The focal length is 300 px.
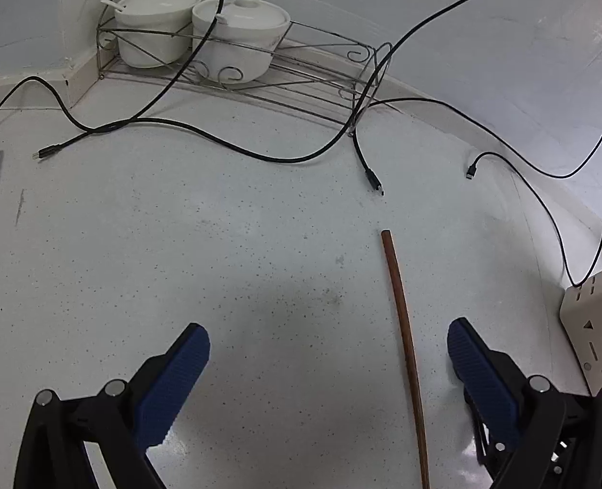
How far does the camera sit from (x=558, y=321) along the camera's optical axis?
27.1cm

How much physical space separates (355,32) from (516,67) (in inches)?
8.56

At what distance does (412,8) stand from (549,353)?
0.443m

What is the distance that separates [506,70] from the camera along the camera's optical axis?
265mm

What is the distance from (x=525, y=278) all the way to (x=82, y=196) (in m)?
0.470

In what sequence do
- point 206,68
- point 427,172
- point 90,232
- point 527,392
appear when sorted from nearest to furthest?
point 527,392 → point 90,232 → point 206,68 → point 427,172

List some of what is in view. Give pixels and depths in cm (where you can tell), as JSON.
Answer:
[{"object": "white speckled counter", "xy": [190, 258], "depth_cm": 19.5}, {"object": "wire rack", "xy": [315, 81]}, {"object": "long brown wooden chopstick", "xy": [408, 354], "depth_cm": 20.1}]

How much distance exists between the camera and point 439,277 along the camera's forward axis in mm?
245

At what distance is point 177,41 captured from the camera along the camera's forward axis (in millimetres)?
228

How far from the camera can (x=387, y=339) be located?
0.673 feet

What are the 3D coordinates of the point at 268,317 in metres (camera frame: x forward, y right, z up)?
(0.192, -0.022, -0.049)

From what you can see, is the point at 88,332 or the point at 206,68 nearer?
the point at 88,332

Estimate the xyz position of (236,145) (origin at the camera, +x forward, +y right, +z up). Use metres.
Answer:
(0.249, -0.059, 0.088)

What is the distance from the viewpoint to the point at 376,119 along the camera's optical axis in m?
0.326

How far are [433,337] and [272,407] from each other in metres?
0.138

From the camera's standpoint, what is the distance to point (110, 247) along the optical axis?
0.181m

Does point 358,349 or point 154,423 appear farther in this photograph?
point 358,349

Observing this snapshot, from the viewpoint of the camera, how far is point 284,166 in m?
0.253
